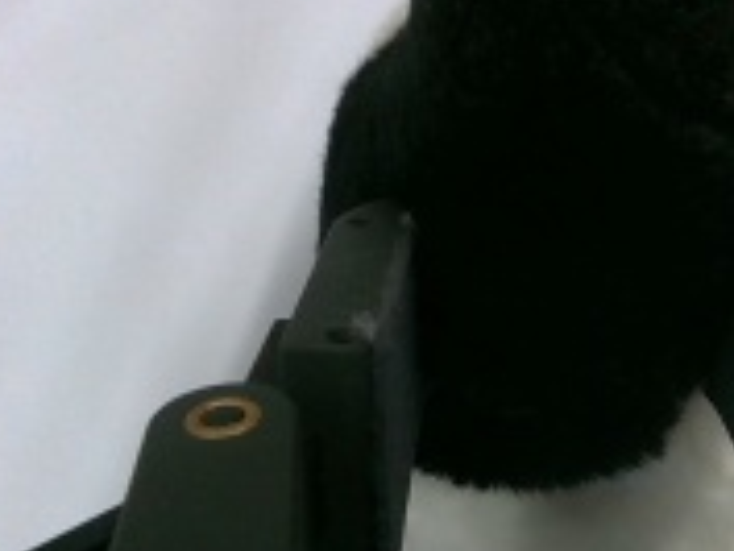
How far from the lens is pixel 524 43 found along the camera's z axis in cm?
7.5

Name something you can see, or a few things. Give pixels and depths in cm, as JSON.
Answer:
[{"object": "black panda leg", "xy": [607, 126], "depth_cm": 7.6}]

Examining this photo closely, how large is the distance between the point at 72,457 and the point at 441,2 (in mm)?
165

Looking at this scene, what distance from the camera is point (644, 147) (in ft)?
0.249

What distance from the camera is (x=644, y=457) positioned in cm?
10.3

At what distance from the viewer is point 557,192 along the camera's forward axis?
0.272 ft

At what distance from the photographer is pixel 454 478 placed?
0.366ft

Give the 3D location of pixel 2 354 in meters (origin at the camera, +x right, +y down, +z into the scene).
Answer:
(-0.083, 0.018, 0.224)

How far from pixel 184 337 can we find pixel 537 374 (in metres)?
0.141

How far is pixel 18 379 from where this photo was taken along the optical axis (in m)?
0.221

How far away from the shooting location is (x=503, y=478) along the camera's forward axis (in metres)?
0.106

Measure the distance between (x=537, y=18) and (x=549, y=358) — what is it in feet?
0.121

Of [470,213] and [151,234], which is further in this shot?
[151,234]

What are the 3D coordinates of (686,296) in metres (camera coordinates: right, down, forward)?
(0.032, 0.002, 0.087)

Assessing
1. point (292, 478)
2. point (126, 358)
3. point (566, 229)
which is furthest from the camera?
point (126, 358)

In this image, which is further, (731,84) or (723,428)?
(723,428)

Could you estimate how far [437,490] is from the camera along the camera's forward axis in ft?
0.387
